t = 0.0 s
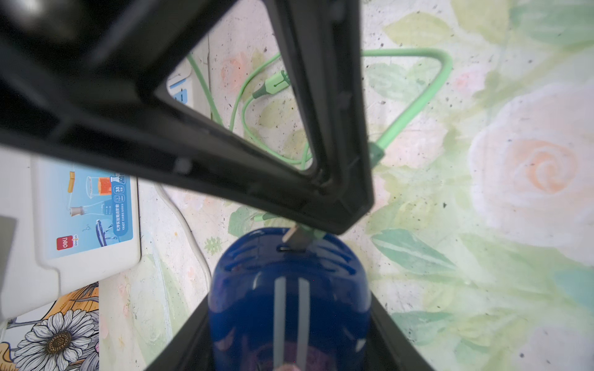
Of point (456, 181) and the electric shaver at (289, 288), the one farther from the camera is point (456, 181).
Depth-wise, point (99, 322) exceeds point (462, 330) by 38.0 centimetres.
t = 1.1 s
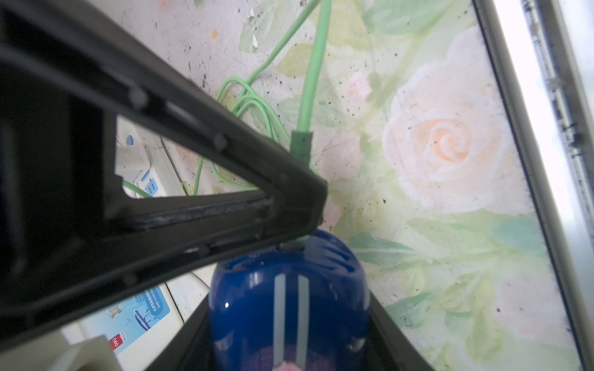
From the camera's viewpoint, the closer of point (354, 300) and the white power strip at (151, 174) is point (354, 300).
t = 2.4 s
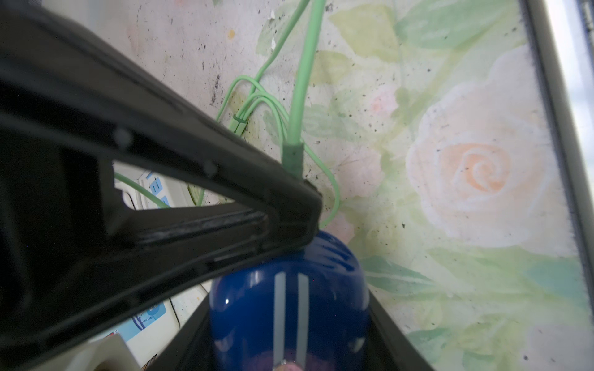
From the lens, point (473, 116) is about 11.0 centimetres away.
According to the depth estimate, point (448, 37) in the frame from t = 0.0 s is 13.9 centimetres from the camera.
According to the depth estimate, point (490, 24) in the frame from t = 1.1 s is 10.4 centimetres from the camera.
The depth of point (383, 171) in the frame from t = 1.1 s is 14.7 centimetres.
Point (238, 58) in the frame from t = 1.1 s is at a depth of 18.9 centimetres.
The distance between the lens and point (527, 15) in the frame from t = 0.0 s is 12.0 centimetres.
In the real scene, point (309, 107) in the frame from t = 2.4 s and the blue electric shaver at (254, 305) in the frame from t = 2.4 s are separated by 13.4 centimetres, point to point.
